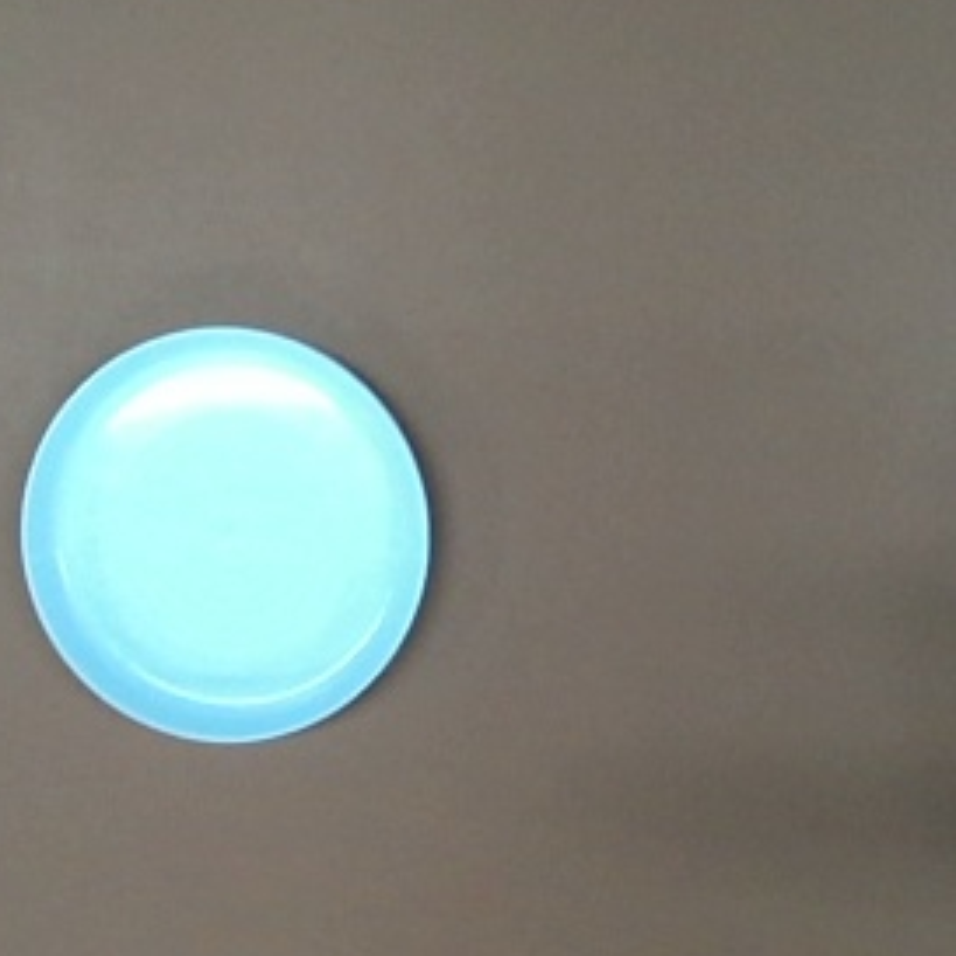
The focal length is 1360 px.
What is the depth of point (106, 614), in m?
0.632
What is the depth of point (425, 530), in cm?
59.8
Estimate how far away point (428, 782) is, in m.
0.631
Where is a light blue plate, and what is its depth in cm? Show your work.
Location: (222, 495)
Opposite edges: (225, 330), (225, 740)
Apparent size = 740 - 330 = 410 px
Physical size ≈ 18.5 cm
Depth = focal length · physical size / apparent size = 1360 · 18.5 / 410 = 61.4 cm
